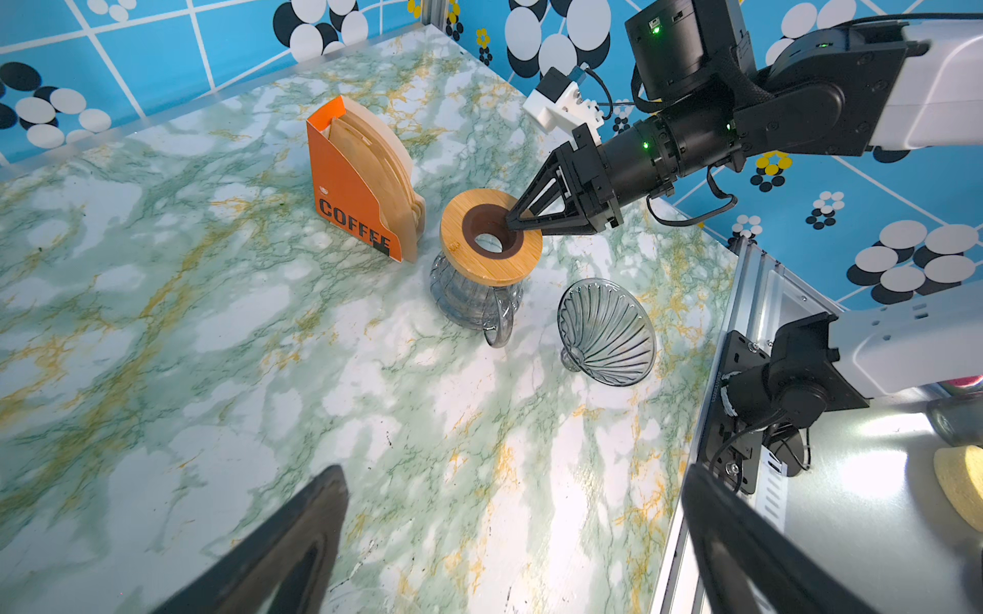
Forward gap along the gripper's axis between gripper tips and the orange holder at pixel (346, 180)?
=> Around 0.286 meters forward.
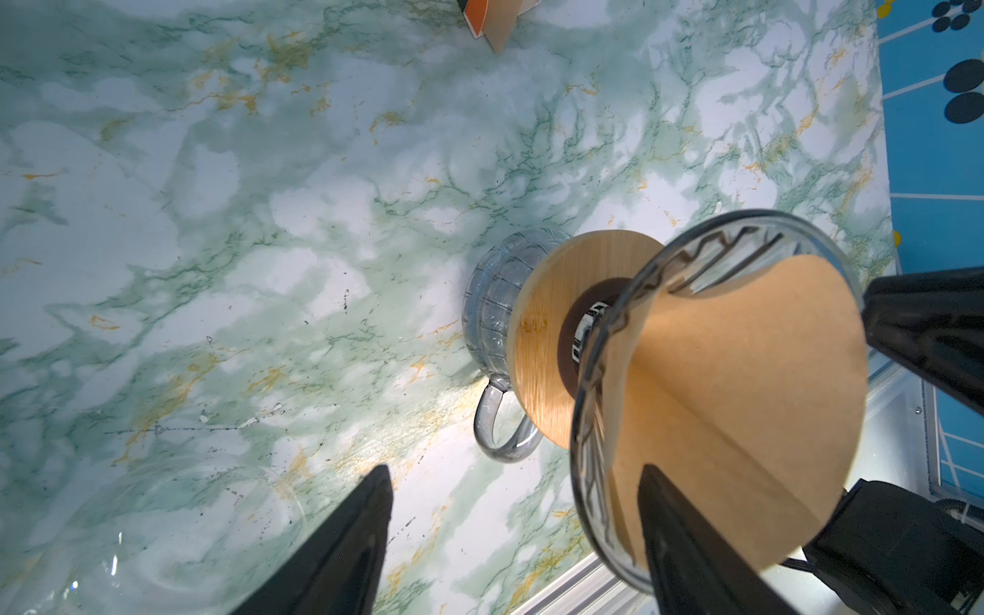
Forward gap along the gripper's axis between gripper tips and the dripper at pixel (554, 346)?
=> Around 0.062 meters forward.
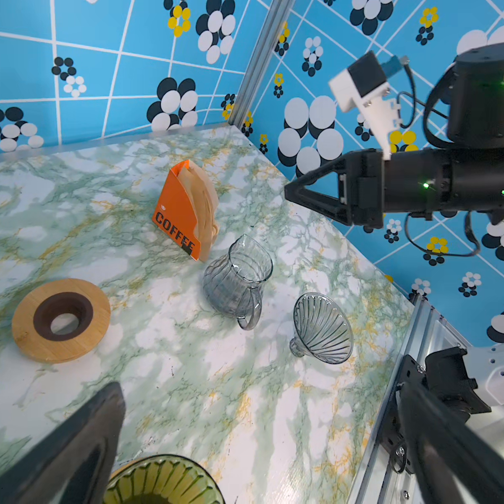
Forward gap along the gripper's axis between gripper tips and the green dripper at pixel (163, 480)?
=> Around 0.052 meters forward.
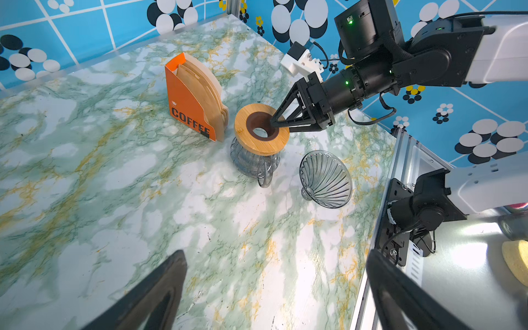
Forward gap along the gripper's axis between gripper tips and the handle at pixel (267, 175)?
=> Around 0.256 meters forward.
